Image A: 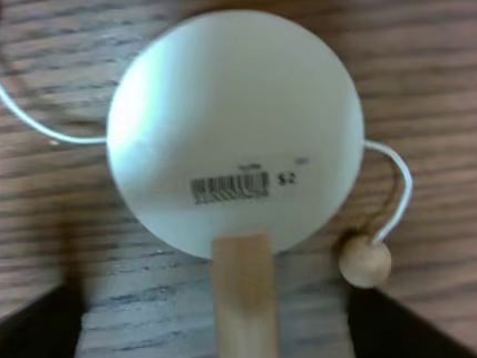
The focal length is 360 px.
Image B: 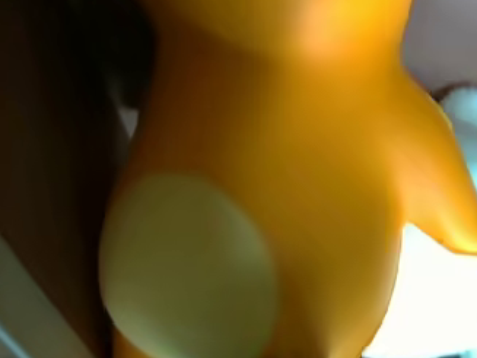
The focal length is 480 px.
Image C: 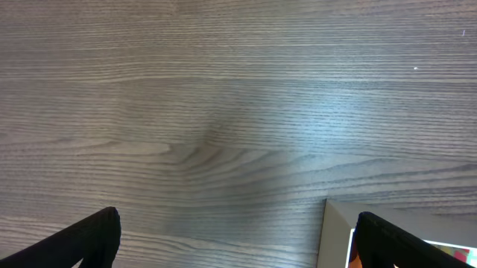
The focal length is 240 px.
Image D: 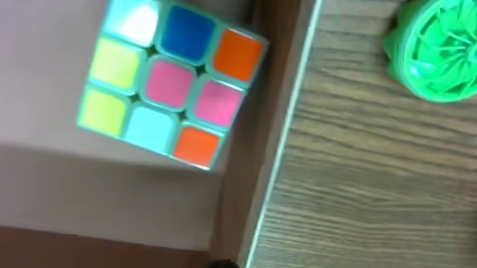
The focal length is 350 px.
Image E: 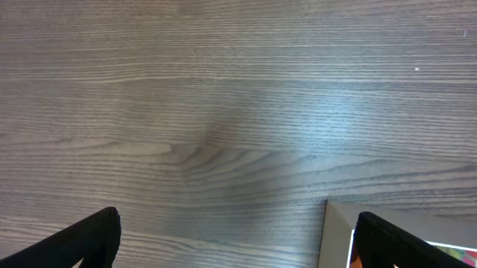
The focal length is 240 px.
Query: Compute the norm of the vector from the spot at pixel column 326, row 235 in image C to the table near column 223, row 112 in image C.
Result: 19.2 centimeters
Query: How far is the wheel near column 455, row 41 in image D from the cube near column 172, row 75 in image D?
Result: 12.7 centimeters
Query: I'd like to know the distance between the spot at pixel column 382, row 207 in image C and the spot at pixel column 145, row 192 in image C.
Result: 30.2 centimeters
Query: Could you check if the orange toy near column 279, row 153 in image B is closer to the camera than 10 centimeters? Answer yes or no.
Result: yes
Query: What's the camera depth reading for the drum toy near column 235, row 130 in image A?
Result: 7.1 centimeters
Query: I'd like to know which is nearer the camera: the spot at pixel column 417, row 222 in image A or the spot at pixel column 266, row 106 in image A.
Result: the spot at pixel column 266, row 106 in image A
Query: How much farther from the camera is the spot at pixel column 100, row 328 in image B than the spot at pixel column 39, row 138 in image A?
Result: 3.1 centimeters
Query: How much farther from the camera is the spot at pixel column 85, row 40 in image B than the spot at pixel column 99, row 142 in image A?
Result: 6.4 centimeters
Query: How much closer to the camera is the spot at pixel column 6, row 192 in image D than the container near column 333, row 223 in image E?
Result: 5.8 centimeters
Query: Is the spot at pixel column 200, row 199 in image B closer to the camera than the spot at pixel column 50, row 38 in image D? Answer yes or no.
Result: yes
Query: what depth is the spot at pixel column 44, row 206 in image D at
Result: 20.7 centimeters
